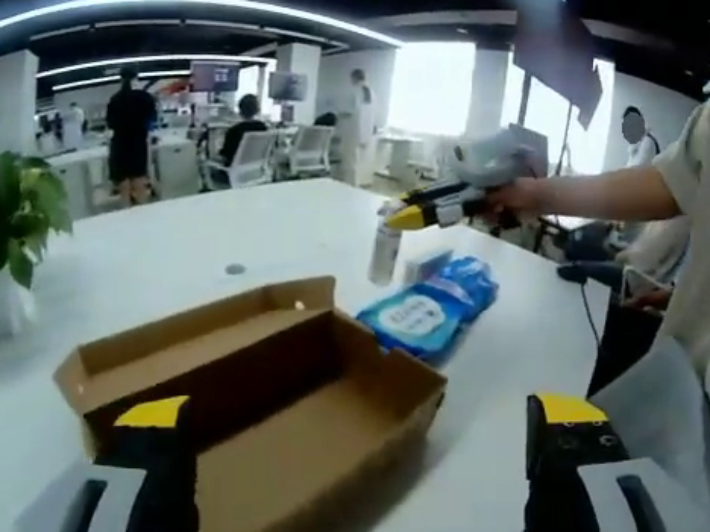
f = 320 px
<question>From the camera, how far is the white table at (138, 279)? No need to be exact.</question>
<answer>507 mm</answer>
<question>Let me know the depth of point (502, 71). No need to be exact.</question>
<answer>3895 mm</answer>
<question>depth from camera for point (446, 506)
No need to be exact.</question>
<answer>226 mm</answer>
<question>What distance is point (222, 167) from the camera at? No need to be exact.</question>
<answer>2418 mm</answer>
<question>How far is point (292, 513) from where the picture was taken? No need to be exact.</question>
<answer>149 mm</answer>
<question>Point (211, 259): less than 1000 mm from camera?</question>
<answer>Yes</answer>
